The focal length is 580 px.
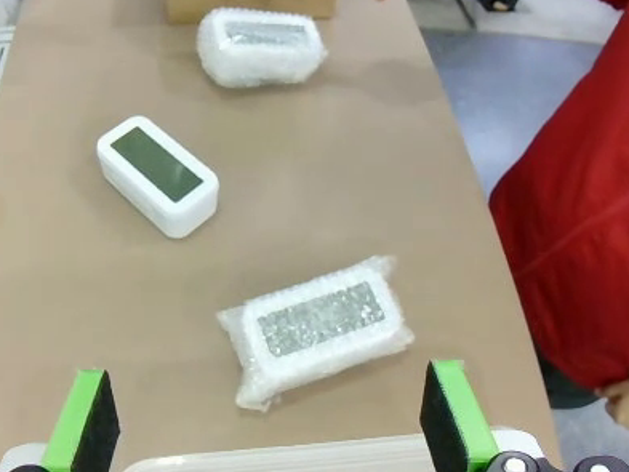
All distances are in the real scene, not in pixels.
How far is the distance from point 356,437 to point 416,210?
26.7 centimetres

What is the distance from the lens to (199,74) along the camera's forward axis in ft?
2.371

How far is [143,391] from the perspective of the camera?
50.3 centimetres

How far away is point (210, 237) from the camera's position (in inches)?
23.57

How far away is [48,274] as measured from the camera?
1.799ft

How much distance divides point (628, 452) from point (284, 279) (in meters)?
1.459

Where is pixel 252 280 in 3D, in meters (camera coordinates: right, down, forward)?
(-0.062, 0.045, 0.579)

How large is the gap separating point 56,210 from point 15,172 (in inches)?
3.17

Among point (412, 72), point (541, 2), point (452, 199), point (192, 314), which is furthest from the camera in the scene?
point (541, 2)

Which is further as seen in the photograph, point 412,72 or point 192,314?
point 412,72

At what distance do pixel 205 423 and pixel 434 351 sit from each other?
0.761 ft

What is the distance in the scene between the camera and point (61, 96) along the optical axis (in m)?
0.673

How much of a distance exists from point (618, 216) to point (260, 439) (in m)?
0.442

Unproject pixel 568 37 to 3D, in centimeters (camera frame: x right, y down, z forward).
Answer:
(122.5, -92.2, 247.9)

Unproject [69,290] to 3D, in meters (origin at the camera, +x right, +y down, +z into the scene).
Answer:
(-0.242, 0.056, 0.543)

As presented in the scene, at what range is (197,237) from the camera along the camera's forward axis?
23.48 inches

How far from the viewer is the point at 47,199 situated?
1.949 ft

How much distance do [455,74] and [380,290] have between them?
1840 mm

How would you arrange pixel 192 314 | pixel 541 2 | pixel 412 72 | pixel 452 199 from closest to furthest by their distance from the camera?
pixel 192 314 → pixel 452 199 → pixel 412 72 → pixel 541 2

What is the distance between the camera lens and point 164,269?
57.2 centimetres

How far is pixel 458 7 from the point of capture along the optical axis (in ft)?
7.970

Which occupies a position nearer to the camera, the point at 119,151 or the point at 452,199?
the point at 119,151

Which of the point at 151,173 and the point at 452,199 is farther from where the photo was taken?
the point at 452,199
